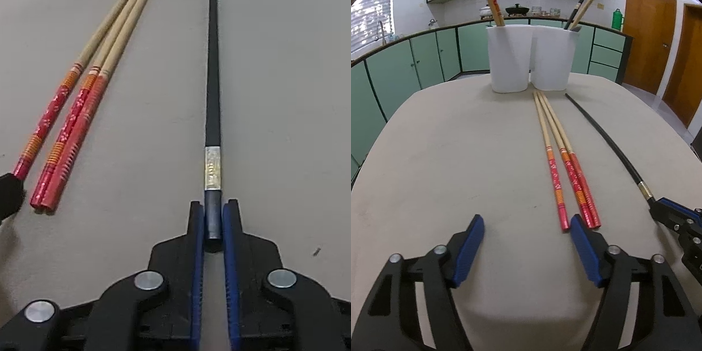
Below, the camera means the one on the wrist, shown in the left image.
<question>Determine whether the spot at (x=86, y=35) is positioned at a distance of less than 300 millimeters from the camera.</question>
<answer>Yep.</answer>
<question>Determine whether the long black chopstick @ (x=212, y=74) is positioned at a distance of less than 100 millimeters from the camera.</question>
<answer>Nope.</answer>
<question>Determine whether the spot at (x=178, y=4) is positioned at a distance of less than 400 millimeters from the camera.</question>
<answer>Yep.</answer>
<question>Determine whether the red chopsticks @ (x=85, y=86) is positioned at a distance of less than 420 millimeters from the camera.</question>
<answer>Yep.</answer>
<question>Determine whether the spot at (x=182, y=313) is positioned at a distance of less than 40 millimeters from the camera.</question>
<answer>Nope.</answer>
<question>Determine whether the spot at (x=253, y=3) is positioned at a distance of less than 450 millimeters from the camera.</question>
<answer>Yep.</answer>
